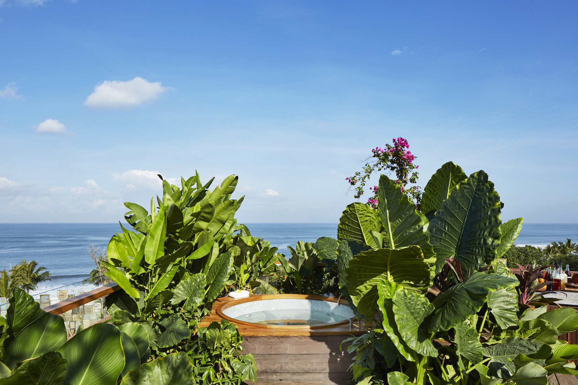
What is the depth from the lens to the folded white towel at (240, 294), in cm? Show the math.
Edge pixels: (228, 294), (249, 294)
Real span parallel to the image plane: about 23.5 cm
Span in the image = 249 - 228 = 21 px
Focal length: about 340 px
Distance = focal length * real span / span in the image = 340 * 23.5 / 21 = 380.5 cm
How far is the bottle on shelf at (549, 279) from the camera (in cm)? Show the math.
Edge pixels: (548, 270), (550, 290)
Real span parallel to the image plane: about 23.0 cm
Span in the image = sqrt((550 - 548)^2 + (290 - 270)^2) = 20 px
Distance = focal length * real span / span in the image = 340 * 23.0 / 20 = 391.0 cm
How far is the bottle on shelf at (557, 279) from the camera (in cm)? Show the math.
Edge pixels: (557, 267), (558, 291)
Real span parallel to the image plane: about 24.2 cm
Span in the image = sqrt((558 - 557)^2 + (291 - 267)^2) = 24 px
Distance = focal length * real span / span in the image = 340 * 24.2 / 24 = 342.8 cm
